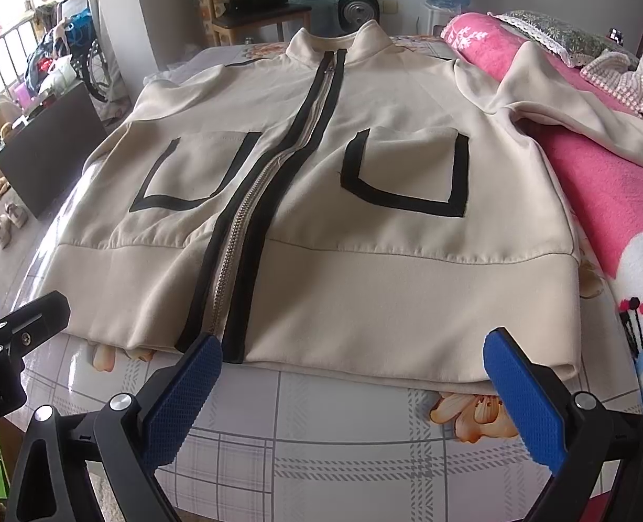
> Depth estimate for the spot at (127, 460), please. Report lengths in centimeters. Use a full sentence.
The depth of the spot at (127, 460) is 5.0 cm.
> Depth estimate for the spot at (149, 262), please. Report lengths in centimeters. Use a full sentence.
The depth of the spot at (149, 262) is 25.0 cm.
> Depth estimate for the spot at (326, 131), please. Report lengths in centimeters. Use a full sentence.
The depth of the spot at (326, 131) is 34.1 cm.
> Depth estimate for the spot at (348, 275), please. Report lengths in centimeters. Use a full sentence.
The depth of the spot at (348, 275) is 22.6 cm.
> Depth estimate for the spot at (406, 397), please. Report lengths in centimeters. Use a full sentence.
The depth of the spot at (406, 397) is 18.1 cm.
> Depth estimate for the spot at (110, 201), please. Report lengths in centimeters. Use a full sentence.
The depth of the spot at (110, 201) is 30.4 cm.
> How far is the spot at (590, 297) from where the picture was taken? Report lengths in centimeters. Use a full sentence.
From the viewpoint of this photo, the spot at (590, 297) is 17.6 cm away.
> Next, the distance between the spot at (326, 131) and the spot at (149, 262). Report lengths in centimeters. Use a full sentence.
In the real scene, the spot at (326, 131) and the spot at (149, 262) are separated by 23.1 cm, point to point.
